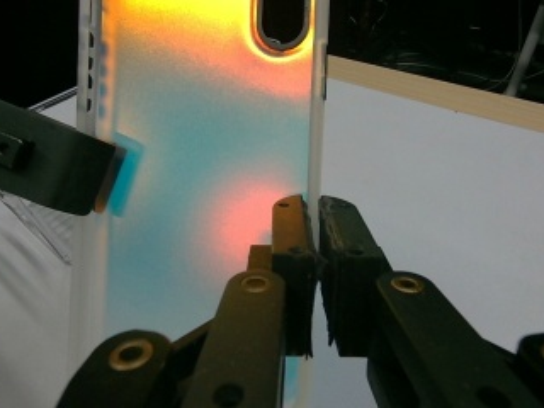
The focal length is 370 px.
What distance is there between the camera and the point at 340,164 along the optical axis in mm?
324

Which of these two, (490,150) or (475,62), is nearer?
(490,150)

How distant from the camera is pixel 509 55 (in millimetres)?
1657

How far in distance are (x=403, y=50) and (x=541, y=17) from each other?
26.75 inches

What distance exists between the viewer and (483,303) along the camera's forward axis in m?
0.218

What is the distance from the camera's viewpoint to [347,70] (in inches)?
19.42

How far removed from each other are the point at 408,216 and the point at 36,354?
0.852 ft

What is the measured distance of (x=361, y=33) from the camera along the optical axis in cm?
176.2

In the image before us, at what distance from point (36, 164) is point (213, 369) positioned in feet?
0.395

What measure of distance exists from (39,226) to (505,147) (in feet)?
1.306

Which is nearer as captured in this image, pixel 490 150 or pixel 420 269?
pixel 420 269

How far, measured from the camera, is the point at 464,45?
1652 millimetres

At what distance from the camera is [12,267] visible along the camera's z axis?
0.887 ft

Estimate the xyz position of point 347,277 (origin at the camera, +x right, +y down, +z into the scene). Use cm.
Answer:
(1.5, 1.5, 7.3)

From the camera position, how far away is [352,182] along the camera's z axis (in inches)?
12.01

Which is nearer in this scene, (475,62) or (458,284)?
(458,284)

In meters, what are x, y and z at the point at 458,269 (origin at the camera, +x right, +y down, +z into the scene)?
(0.121, 0.043, 0.237)

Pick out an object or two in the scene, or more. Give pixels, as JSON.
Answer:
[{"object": "case", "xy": [201, 145]}]
